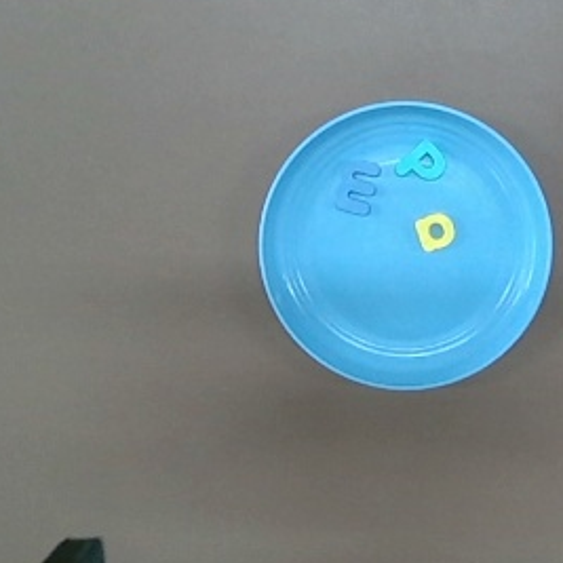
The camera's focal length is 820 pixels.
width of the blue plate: 19.5 cm.
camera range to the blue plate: 56.3 cm.
